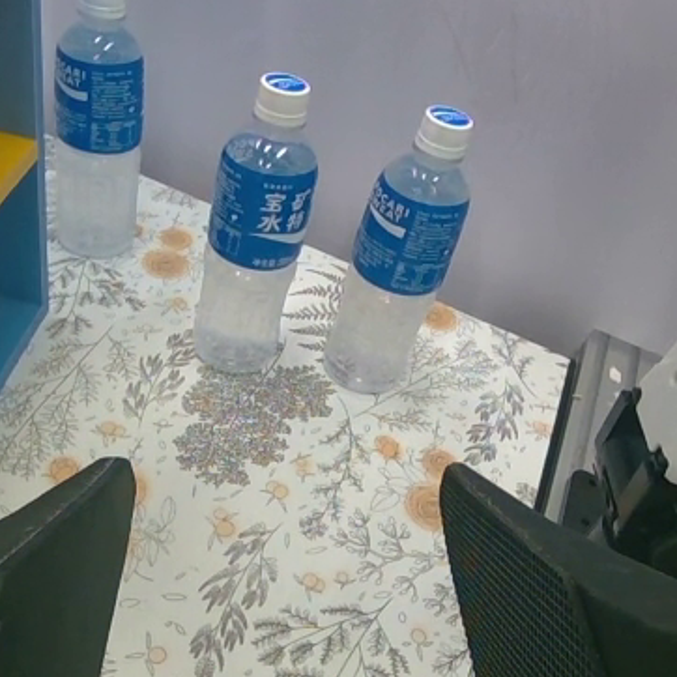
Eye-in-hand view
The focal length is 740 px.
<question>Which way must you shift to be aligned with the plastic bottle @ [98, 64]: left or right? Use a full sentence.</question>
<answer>From the hand's current position, the plastic bottle @ [98, 64] is to the left.</answer>
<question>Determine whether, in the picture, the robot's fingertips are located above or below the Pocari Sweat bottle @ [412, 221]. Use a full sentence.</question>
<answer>In the picture, the robot's fingertips are below the Pocari Sweat bottle @ [412, 221].</answer>
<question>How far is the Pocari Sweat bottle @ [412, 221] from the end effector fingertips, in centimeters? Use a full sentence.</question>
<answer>Right now, the Pocari Sweat bottle @ [412, 221] is 34.1cm from the gripper tips.</answer>
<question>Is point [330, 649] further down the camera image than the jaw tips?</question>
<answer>Yes.</answer>
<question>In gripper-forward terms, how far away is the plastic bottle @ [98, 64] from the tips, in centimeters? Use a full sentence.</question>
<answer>Along the tool axis, the plastic bottle @ [98, 64] sits beyond the tool tip by 40.9cm.</answer>
